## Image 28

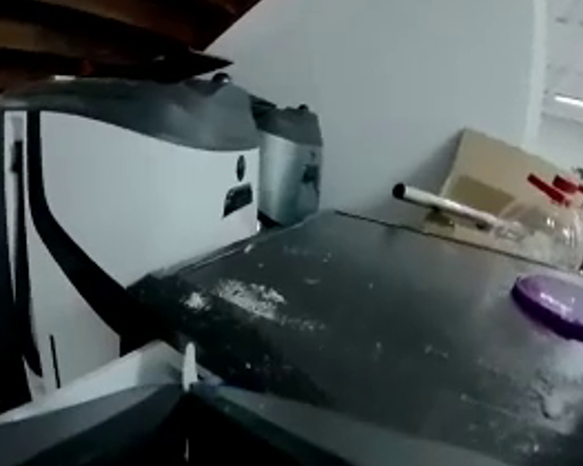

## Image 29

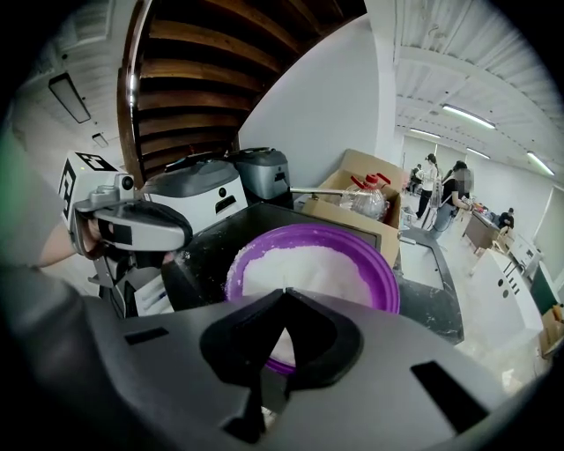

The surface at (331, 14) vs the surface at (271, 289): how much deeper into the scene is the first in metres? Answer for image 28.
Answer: I'd say 1.13 m.
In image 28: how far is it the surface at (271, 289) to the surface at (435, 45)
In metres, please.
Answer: Approximately 1.47 m.
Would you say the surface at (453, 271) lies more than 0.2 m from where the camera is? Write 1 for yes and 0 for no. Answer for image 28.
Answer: 1
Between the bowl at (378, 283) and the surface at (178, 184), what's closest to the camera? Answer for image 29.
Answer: Looks like the bowl at (378, 283).
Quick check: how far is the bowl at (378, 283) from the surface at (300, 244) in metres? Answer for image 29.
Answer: Just about 0.12 m.
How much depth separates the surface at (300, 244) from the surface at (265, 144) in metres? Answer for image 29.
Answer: 1.30 m, approximately.
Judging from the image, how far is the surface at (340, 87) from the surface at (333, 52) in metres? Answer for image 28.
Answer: It comes to 0.17 m.
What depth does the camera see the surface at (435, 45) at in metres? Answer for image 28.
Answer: Somewhere near 1.34 m.
